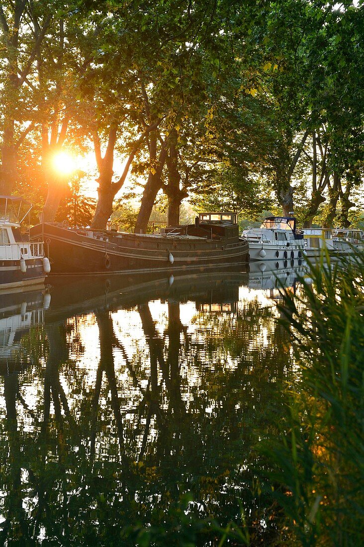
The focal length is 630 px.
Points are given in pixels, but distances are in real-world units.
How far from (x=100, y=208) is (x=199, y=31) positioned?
23.4m

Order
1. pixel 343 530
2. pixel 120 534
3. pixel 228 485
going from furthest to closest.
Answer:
pixel 228 485, pixel 120 534, pixel 343 530

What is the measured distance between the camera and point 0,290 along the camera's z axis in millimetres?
23016

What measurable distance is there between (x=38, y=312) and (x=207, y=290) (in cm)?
769

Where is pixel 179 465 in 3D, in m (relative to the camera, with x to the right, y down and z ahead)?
(-0.02, 1.47, 4.81)

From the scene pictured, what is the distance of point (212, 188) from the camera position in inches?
1735

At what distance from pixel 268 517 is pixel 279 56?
882cm

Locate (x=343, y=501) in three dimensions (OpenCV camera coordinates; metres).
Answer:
(0.65, 0.91, 2.52)

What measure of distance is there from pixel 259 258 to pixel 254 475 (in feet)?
143

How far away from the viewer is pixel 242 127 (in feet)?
113

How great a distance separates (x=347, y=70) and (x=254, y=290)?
11334 millimetres

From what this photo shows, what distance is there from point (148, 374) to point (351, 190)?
4926 centimetres

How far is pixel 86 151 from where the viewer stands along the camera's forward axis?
34.3m

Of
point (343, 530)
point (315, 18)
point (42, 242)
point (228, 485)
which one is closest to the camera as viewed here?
point (343, 530)

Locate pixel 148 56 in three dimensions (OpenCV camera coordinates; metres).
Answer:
(-0.54, -3.51, 10.20)

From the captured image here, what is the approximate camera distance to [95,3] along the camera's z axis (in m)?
9.22

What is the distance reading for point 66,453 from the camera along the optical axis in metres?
5.07

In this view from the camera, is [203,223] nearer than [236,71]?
No

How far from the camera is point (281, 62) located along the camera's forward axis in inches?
454

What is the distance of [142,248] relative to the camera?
112 ft

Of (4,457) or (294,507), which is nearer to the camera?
(294,507)

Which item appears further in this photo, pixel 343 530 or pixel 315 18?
pixel 315 18

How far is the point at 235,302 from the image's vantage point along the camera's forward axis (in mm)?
18016
